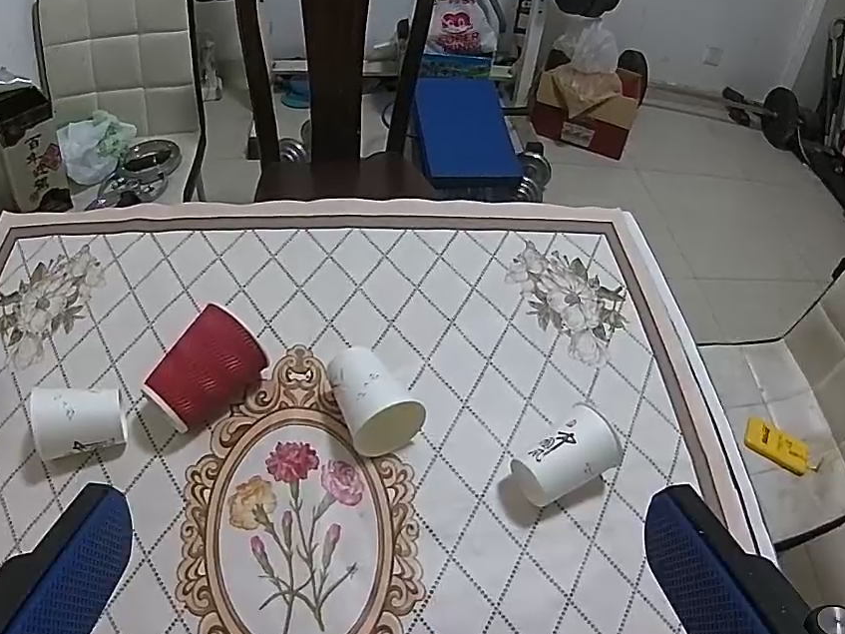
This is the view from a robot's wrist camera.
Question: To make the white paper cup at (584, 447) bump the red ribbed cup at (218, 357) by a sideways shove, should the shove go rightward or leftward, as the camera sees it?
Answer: leftward

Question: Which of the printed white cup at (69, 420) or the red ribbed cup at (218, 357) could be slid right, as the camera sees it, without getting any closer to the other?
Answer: the red ribbed cup

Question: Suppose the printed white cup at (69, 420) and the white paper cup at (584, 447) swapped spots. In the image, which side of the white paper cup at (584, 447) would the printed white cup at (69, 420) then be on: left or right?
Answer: right

